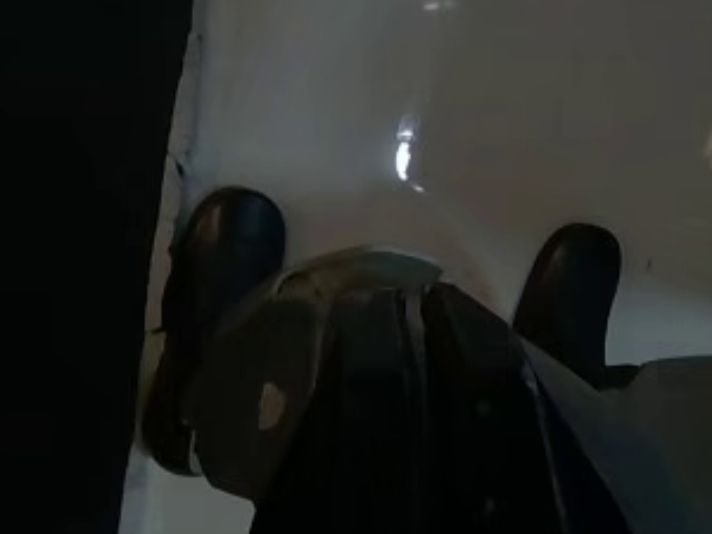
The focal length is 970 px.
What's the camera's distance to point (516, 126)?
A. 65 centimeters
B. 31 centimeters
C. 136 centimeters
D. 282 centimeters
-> A. 65 centimeters
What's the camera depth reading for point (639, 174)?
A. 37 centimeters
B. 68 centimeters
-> B. 68 centimeters
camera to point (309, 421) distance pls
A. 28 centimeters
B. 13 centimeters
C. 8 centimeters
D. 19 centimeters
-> C. 8 centimeters
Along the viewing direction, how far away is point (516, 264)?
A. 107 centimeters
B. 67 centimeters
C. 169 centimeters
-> B. 67 centimeters
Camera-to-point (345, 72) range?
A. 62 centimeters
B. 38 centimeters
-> A. 62 centimeters
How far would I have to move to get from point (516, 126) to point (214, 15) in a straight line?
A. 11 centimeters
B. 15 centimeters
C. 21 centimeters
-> C. 21 centimeters
